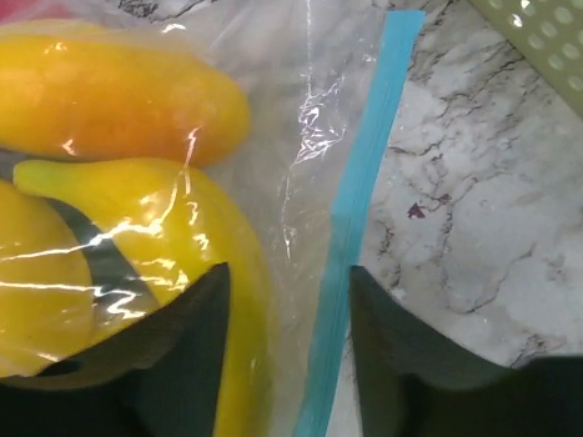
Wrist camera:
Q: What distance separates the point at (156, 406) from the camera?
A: Around 7.4 centimeters
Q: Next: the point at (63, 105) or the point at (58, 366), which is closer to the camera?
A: The point at (58, 366)
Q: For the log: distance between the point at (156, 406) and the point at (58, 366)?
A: Around 1.7 centimeters
